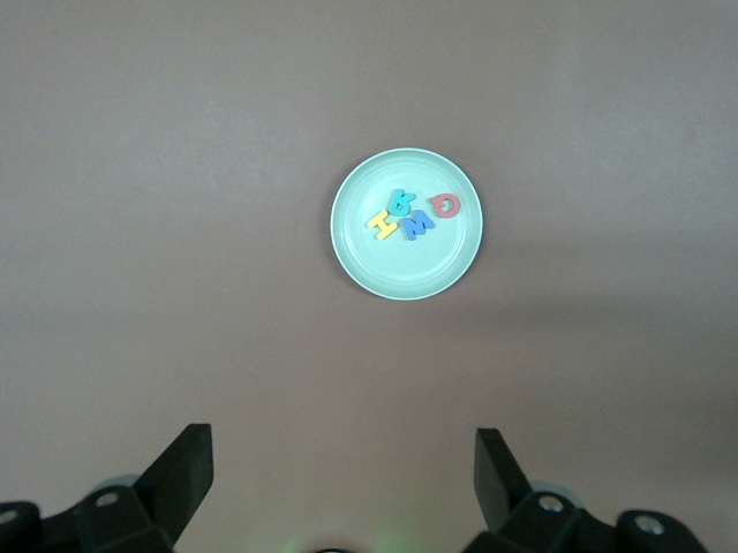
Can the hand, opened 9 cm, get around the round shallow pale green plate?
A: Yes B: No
B
